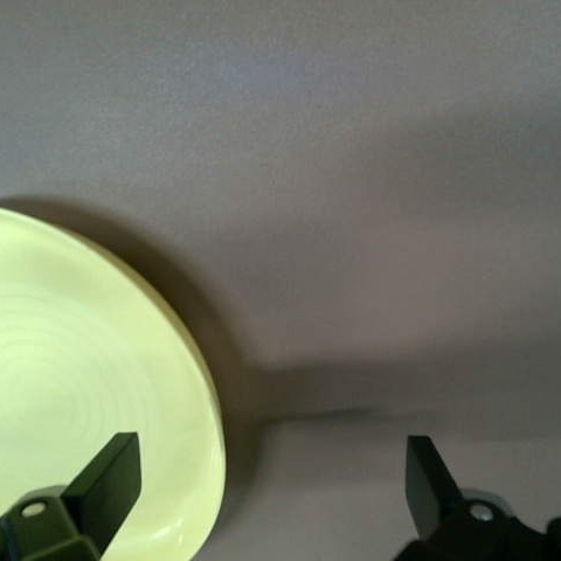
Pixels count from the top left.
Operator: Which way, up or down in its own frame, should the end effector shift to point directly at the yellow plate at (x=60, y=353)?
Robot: Up
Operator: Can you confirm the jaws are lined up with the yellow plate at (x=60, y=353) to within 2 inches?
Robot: No
